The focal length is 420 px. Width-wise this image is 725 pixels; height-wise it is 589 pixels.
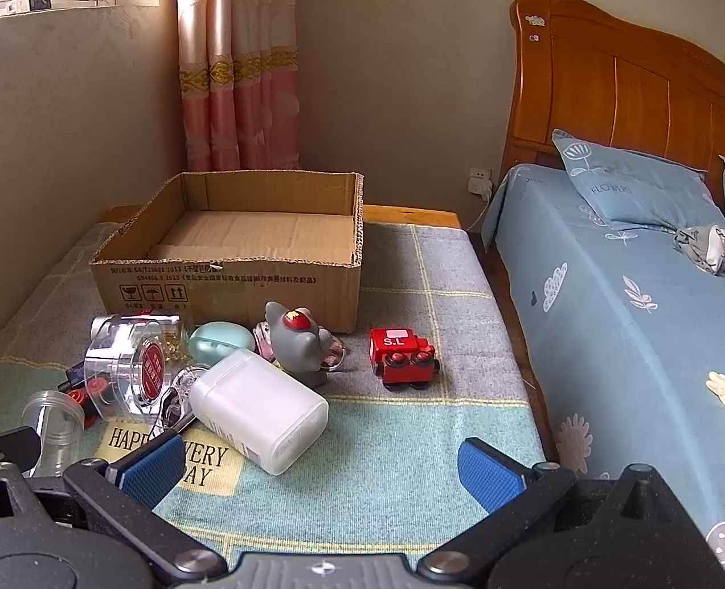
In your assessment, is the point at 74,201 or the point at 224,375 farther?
the point at 74,201

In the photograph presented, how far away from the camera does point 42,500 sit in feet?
0.22

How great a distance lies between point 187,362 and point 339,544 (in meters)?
0.21

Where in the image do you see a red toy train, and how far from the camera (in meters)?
(403, 357), 0.336 meters

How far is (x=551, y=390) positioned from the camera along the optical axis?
0.87 metres

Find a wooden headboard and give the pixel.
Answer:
[639,81]

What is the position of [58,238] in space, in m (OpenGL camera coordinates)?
(-0.425, 0.092, -0.485)

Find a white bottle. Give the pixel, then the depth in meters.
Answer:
(259, 411), 0.267 meters

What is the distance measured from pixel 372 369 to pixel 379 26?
4.337ft

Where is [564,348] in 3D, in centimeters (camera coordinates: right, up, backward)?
(44.2, -10.7, -84.3)

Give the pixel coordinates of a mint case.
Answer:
(218, 340)

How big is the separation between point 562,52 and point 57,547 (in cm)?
156.2

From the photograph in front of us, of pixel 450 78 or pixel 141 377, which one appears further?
pixel 450 78

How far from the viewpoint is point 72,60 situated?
439mm

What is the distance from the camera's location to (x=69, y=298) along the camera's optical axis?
1.320 feet

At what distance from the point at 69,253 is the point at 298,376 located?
41.8 cm

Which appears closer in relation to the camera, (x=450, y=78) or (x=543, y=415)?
(x=543, y=415)

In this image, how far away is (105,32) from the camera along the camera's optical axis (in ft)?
1.64

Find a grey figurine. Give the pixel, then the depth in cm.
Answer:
(297, 337), 29.4 cm

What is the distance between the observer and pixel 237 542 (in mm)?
226

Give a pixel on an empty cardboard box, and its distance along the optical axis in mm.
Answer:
(235,268), 346 mm

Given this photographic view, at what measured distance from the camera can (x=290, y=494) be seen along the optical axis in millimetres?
259

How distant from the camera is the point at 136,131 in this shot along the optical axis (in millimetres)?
674
